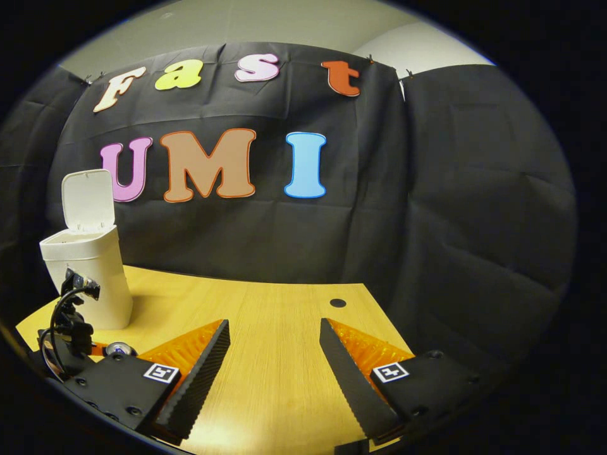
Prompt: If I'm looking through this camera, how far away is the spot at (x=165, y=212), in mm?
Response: 665

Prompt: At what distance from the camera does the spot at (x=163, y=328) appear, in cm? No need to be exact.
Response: 35

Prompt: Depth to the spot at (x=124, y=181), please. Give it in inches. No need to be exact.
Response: 24

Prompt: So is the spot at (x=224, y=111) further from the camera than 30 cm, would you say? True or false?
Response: True

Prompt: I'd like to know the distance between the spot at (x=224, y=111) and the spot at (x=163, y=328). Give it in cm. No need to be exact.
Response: 83

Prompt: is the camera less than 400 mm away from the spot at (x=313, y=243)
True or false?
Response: False

